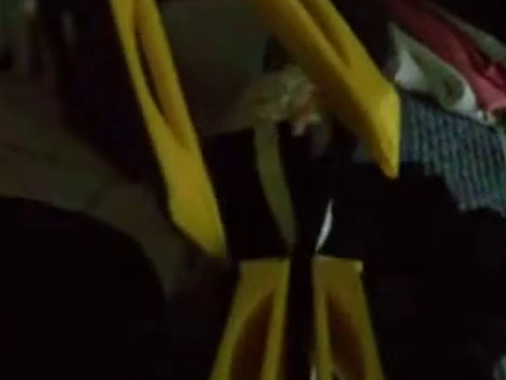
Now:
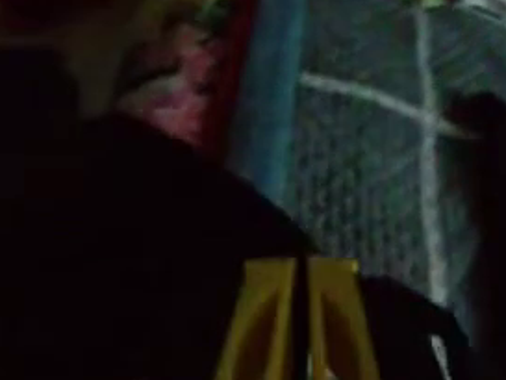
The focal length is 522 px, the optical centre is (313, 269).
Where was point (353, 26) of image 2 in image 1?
[444, 157]
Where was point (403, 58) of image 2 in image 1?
[494, 189]
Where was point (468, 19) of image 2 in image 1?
out of view
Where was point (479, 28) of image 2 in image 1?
out of view
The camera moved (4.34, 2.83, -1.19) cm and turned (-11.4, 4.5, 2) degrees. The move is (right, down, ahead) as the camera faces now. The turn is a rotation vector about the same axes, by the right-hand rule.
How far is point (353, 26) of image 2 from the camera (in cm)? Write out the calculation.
In image 1: (444, 157)
Lens distortion: too large to triangulate
Depth by eye ≈ 46.7 cm
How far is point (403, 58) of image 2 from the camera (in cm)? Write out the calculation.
In image 1: (494, 189)
Lens distortion: too large to triangulate
Depth by eye ≈ 47.2 cm
